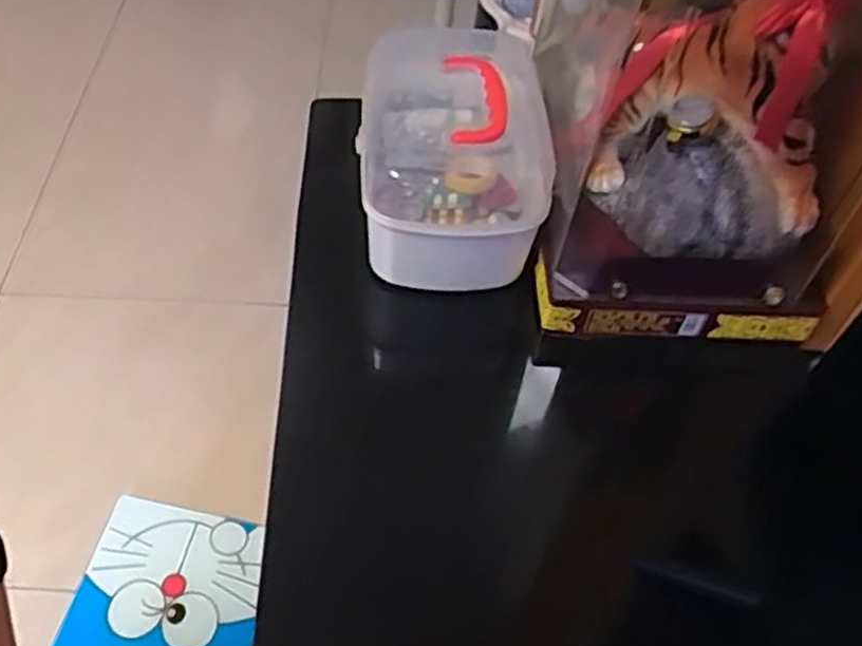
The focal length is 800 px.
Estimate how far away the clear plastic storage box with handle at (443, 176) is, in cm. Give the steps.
Edges: (454, 28), (454, 291)
Real size ≈ 28.3 cm
Size in the image = 291 - 28 = 263 px
Depth = focal length · real size / size in the image = 800 · 28.3 / 263 = 86.1 cm
